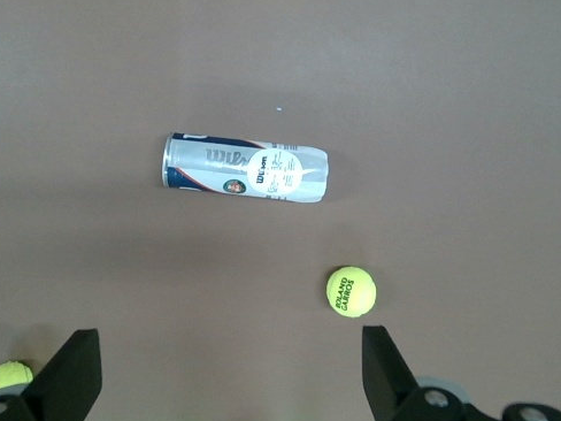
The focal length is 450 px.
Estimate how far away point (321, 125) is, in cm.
62.8
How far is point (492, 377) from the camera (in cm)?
68.0
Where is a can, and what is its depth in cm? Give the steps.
Position in the image: (201, 163)
Opposite edges: (164, 159), (326, 176)
Apparent size = √((326 − 164)² + (176 − 159)²) = 163 px
Real size ≈ 20.7 cm
Depth = focal length × real size / apparent size = 450 × 20.7 / 163 = 57.1 cm
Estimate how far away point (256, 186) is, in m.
0.571
